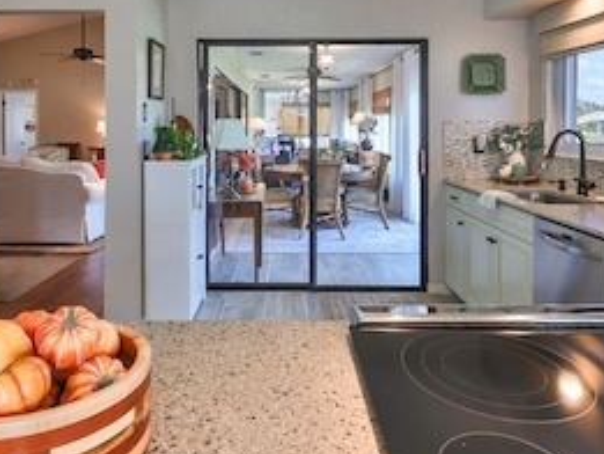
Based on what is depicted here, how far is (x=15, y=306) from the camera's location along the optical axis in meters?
3.74

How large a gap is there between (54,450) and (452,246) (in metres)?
3.55

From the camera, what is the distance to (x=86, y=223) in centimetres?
539

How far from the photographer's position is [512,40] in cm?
379

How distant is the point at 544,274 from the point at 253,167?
103 inches

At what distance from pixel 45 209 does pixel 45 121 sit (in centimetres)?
381

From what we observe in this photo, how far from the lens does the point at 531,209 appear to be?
266 centimetres

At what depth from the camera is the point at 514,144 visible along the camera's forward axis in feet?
12.4

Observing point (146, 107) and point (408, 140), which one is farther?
point (408, 140)

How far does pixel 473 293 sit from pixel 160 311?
2.01 metres

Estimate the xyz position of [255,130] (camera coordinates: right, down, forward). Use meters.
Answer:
(-0.46, -0.98, 4.94)

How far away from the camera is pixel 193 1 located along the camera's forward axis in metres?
3.65

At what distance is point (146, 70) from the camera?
124 inches

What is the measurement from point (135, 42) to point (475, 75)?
2.47 m

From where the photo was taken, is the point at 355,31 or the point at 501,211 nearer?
the point at 501,211

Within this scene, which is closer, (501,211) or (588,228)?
(588,228)

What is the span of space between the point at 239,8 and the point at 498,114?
213 centimetres

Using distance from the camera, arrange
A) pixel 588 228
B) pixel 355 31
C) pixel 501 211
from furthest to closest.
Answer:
1. pixel 355 31
2. pixel 501 211
3. pixel 588 228

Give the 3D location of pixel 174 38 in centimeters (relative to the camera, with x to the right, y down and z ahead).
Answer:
(-97, -146, 370)

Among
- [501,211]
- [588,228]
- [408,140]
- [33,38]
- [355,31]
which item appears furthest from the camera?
[33,38]

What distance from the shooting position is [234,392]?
0.88 m

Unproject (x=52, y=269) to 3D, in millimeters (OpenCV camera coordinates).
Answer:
(-2215, 318, 4647)

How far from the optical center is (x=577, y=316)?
1140mm
